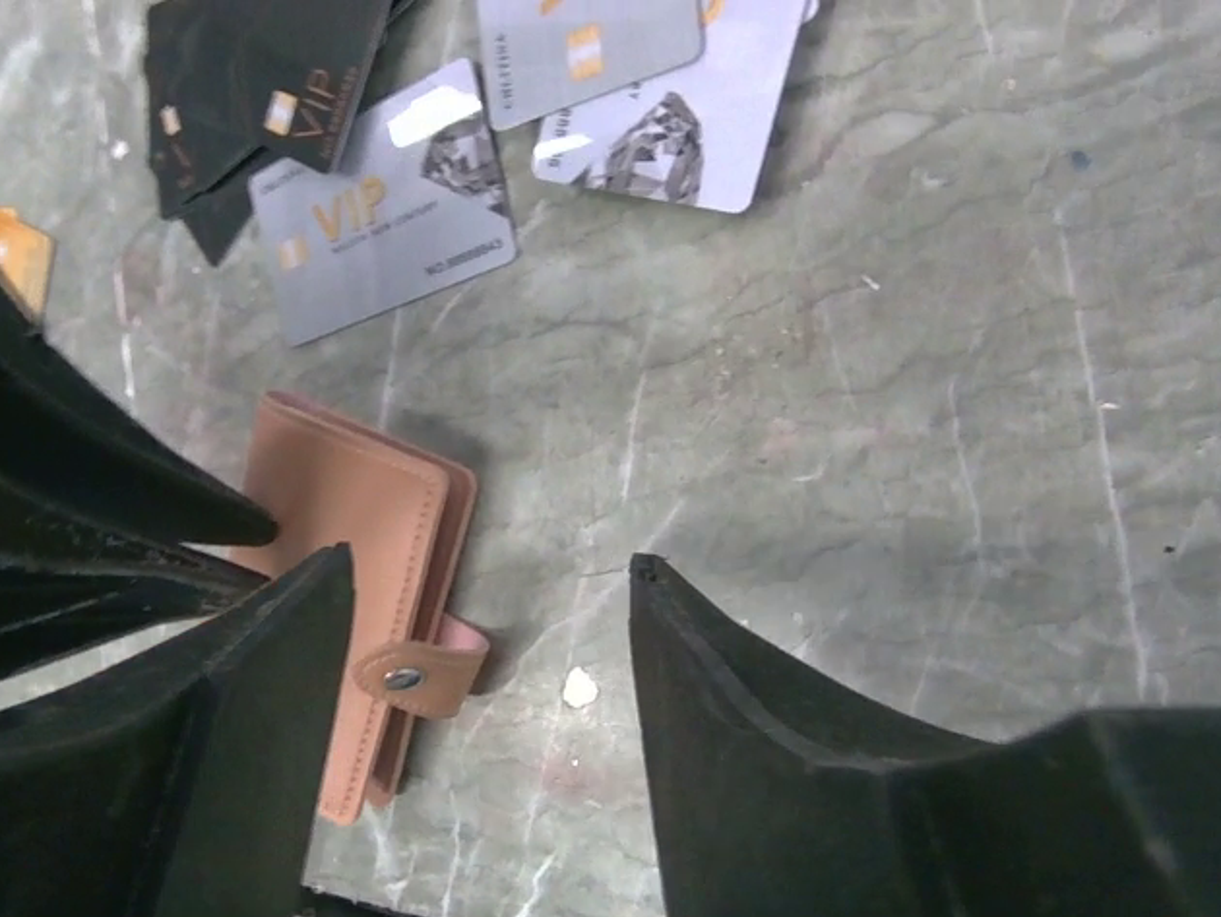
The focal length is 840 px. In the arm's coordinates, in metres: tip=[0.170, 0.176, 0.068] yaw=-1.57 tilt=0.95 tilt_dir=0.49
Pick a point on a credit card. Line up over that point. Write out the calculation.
Credit card: at (380, 231)
Going straight down, the gripper lands at: (638, 524)
Error right in the picture ~ -0.077 m
Error up in the picture ~ 0.077 m
Picture right, in the arm's axes = (cos(yaw), sin(yaw)) = (cos(-1.57), sin(-1.57)) = (0.001, -1.000)
Picture up, in the arm's axes = (-sin(yaw), cos(yaw)) = (1.000, 0.001)
Move = error right * picture right + error up * picture up = -0.077 * (0.001, -1.000) + 0.077 * (1.000, 0.001) = (0.077, 0.077) m
Goal = tip + move = (0.170, 0.176) + (0.077, 0.077) = (0.247, 0.253) m
Distance to move = sqrt(0.077**2 + 0.077**2) = 0.109 m
Lined up to begin with (within 0.02 m)? 0.109 >= 0.02, so no
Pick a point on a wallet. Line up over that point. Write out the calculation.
Wallet: at (351, 489)
Going straight down, the gripper lands at: (638, 524)
Error right in the picture ~ -0.077 m
Error up in the picture ~ 0.006 m
Picture right, in the arm's axes = (cos(yaw), sin(yaw)) = (cos(-1.57), sin(-1.57)) = (0.001, -1.000)
Picture up, in the arm's axes = (-sin(yaw), cos(yaw)) = (1.000, 0.001)
Move = error right * picture right + error up * picture up = -0.077 * (0.001, -1.000) + 0.006 * (1.000, 0.001) = (0.006, 0.077) m
Goal = tip + move = (0.170, 0.176) + (0.006, 0.077) = (0.176, 0.253) m
Distance to move = sqrt(0.006**2 + 0.077**2) = 0.077 m
Lined up to begin with (within 0.02 m)? 0.077 >= 0.02, so no
